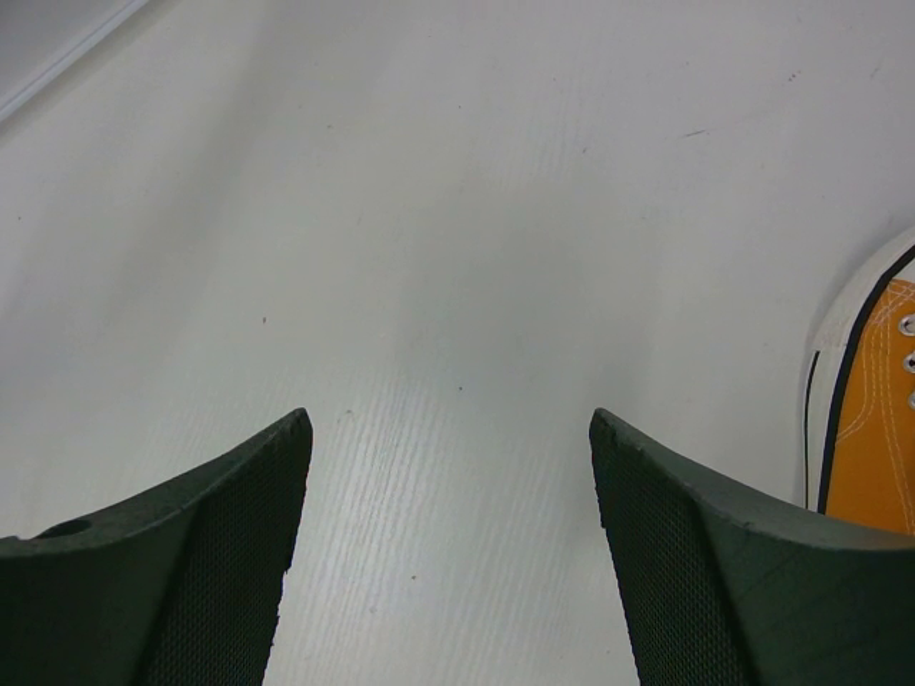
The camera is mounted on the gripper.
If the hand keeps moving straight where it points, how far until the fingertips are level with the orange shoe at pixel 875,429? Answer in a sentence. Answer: In the pointing direction, the distance still to close between the jaws and the orange shoe at pixel 875,429 is 4.5cm.
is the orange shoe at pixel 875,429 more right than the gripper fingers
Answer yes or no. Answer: Yes.
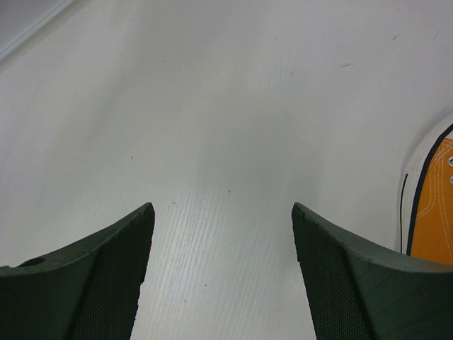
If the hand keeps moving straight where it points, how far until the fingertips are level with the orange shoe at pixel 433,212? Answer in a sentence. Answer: In the pointing direction, the distance still to close between the jaws and the orange shoe at pixel 433,212 is 4.4cm.
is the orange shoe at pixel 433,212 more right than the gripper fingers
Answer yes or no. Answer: Yes.
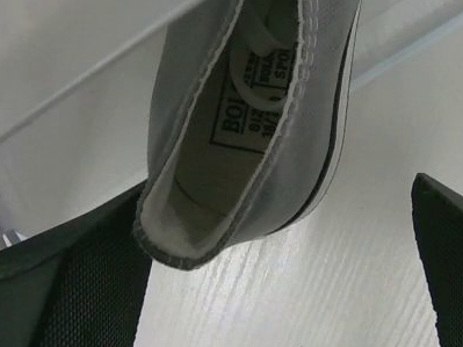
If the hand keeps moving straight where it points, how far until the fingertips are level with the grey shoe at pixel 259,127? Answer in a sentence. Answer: In the pointing direction, the distance still to close between the jaws and the grey shoe at pixel 259,127 is 2.3cm.
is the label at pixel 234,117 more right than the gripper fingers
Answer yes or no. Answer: No.
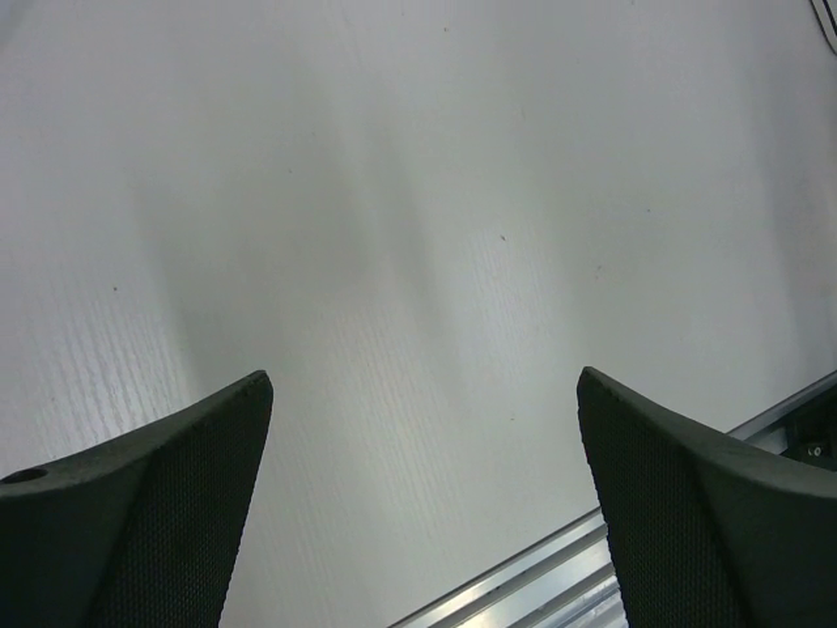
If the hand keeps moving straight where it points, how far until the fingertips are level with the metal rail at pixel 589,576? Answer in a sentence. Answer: In the pointing direction, the distance still to close between the jaws and the metal rail at pixel 589,576 is 0.8cm.
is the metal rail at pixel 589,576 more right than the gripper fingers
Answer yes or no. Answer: Yes.
